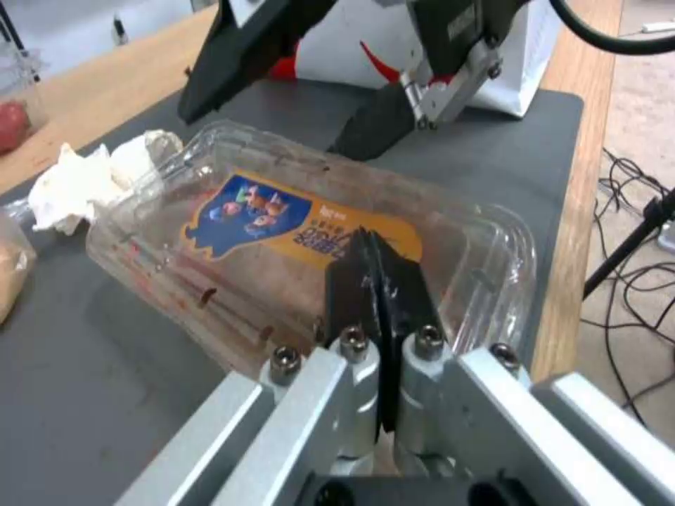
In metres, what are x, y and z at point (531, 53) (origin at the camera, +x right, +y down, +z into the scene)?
(0.149, -0.115, 0.258)

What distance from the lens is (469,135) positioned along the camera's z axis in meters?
0.269

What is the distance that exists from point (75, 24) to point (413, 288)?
3051 millimetres

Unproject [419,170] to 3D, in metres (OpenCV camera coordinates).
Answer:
(0.060, -0.045, 0.247)

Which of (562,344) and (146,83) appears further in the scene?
(146,83)

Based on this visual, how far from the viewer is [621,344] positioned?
2.980ft

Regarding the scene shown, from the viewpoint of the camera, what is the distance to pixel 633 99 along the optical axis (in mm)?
1778

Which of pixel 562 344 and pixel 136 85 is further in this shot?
pixel 136 85

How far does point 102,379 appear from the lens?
0.545ft

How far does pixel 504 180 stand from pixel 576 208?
0.044m

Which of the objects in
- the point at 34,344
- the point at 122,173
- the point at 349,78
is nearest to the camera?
the point at 34,344

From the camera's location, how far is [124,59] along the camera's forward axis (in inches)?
19.62

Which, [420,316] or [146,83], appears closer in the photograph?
[420,316]

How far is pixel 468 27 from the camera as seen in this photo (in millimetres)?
138

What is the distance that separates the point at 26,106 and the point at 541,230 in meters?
0.481

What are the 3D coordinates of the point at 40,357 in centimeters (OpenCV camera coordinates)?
(-15.6, 4.1, 17.8)

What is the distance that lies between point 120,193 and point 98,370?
0.094m

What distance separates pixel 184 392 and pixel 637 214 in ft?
5.320

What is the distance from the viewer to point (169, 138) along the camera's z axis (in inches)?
9.93

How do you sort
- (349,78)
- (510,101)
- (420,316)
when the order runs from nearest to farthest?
(420,316)
(510,101)
(349,78)

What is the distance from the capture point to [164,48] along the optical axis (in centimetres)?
50.9

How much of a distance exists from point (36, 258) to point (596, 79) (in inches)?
18.32

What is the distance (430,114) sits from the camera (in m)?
0.171
